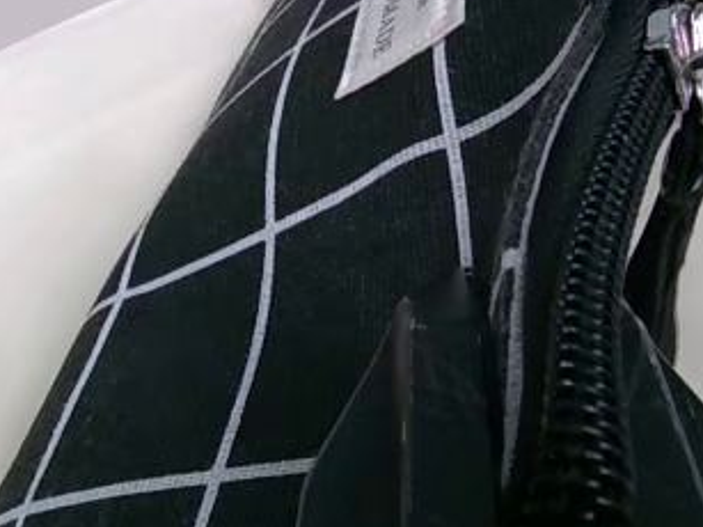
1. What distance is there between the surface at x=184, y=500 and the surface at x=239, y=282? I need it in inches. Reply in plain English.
The direct distance between the surface at x=184, y=500 and the surface at x=239, y=282 works out to 1.5 in.
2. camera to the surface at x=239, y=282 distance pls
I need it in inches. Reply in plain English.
The surface at x=239, y=282 lies at roughly 5.7 in from the camera.
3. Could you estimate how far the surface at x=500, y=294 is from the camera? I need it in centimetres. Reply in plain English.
The surface at x=500, y=294 sits 8.4 cm from the camera.
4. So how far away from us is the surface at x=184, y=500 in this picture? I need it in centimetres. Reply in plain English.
The surface at x=184, y=500 sits 12.2 cm from the camera.
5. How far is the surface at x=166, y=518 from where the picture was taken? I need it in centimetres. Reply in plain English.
Looking through the camera, the surface at x=166, y=518 is about 12.2 cm away.
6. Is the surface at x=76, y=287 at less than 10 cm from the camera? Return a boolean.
false
